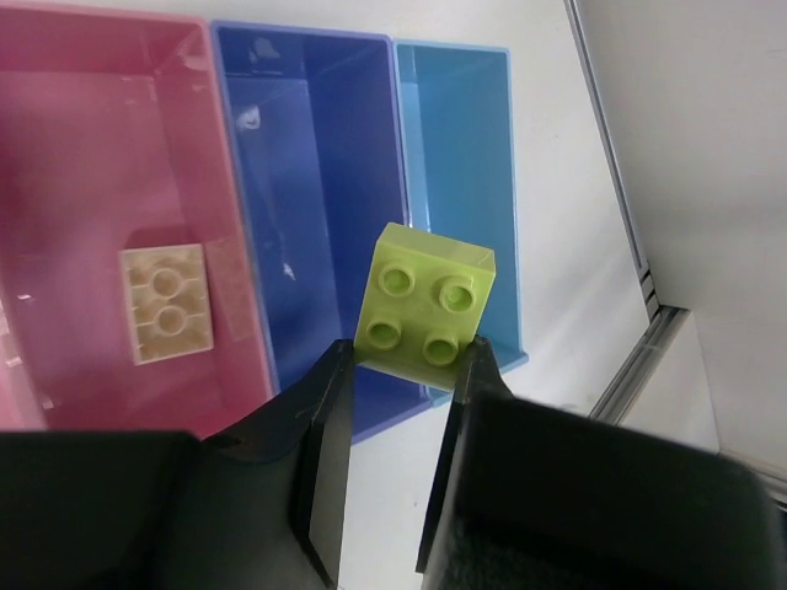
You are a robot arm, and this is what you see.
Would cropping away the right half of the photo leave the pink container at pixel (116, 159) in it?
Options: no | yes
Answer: yes
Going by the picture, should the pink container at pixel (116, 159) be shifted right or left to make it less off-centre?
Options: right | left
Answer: right
